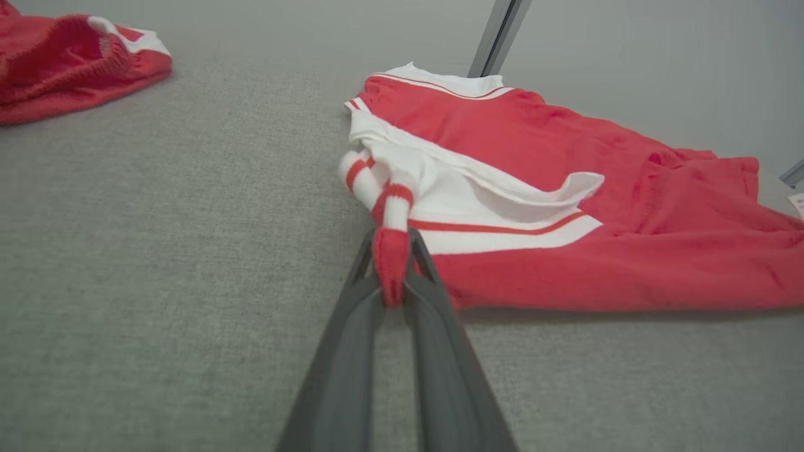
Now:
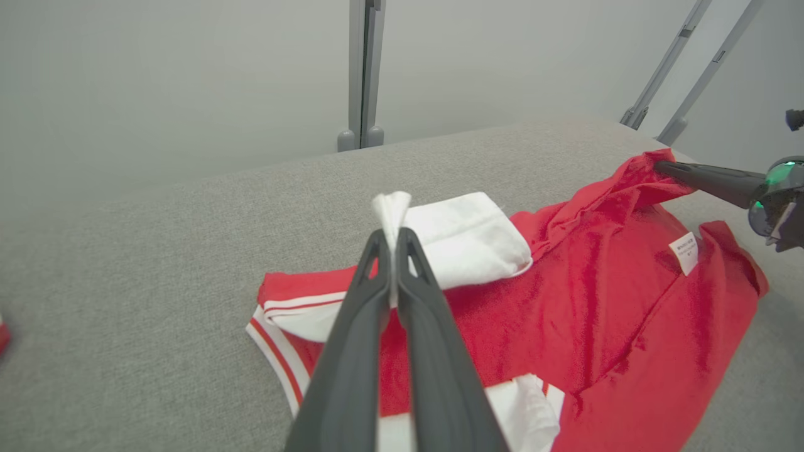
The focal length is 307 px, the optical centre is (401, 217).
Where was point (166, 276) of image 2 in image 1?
[297, 85]
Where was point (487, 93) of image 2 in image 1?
[616, 100]
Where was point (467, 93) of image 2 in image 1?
[594, 93]
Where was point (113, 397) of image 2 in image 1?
[234, 127]
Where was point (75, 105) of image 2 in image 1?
out of view
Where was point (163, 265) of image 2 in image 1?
[297, 79]
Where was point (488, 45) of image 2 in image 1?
[635, 47]
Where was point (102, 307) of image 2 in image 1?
[243, 83]
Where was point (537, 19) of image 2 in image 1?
[699, 36]
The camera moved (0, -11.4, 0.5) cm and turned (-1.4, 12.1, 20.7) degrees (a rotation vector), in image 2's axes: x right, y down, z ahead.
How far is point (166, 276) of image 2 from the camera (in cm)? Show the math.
In image 1: (297, 85)
Lens distortion: small
With the camera's turn undone = (297, 85) rotated by (1.4, -12.1, -20.7) degrees = (169, 124)
Shift in y = 124 − 276 = -152 px
Pixels from centre = 124 − 217 = -93 px
Depth = (focal length × move down − pixels from centre × move ahead) / shift = (307 × (-11.4) − (-93) × 0.5) / (-152) = (-3499.8 − (-46.5)) / (-152) = -3453.3 / (-152) = 22.7 cm
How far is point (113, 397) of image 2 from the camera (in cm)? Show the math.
In image 1: (234, 127)
Lens distortion: too large to triangulate
Estimated depth ≈ 16.1 cm
